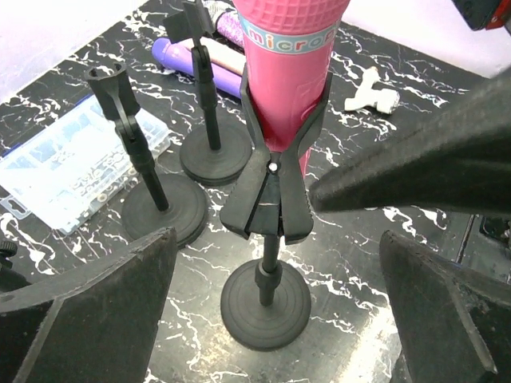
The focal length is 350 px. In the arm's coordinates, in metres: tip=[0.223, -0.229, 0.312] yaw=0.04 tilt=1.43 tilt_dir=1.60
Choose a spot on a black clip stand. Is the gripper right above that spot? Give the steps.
Black clip stand: at (150, 215)
Where the gripper would land: (276, 235)
Gap right in the image: about -0.153 m
Gap up in the image: about 0.154 m
Image right, in the arm's axes = (cos(yaw), sin(yaw)) = (cos(0.04), sin(0.04)) = (0.999, 0.040)
Image up, in the arm's axes = (-sin(yaw), cos(yaw)) = (-0.040, 0.999)
Move = gap right * image right + gap up * image up = -0.153 * (0.999, 0.040) + 0.154 * (-0.040, 0.999) = (-0.159, 0.148) m
Goal = tip + move = (0.223, -0.229) + (-0.159, 0.148) = (0.064, -0.081) m
Length of the move = sqrt((-0.159)^2 + 0.148^2) = 0.217 m
Lined up (within 0.02 m)? 0.217 >= 0.02, so no
